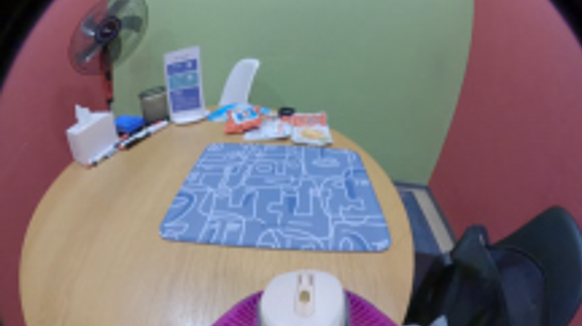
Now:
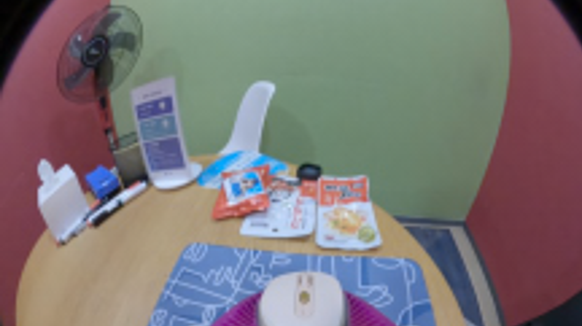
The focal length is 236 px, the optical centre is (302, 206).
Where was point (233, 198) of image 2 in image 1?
[238, 121]
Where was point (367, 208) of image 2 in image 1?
[325, 129]
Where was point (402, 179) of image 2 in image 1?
[367, 143]
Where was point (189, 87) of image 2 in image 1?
hidden
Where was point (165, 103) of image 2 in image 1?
[191, 63]
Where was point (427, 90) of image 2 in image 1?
[387, 67]
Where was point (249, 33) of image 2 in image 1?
[237, 19]
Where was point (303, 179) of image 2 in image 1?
[282, 115]
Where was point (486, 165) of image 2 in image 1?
[445, 134]
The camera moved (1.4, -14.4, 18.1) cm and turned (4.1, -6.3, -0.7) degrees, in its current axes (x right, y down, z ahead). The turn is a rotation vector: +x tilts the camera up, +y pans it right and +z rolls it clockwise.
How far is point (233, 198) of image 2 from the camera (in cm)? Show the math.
In image 1: (238, 121)
Lens distortion: too large to triangulate
Estimated depth: about 33.0 cm
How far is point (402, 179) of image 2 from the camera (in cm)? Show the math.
In image 1: (367, 143)
Lens distortion: too large to triangulate
Estimated depth: about 124.7 cm
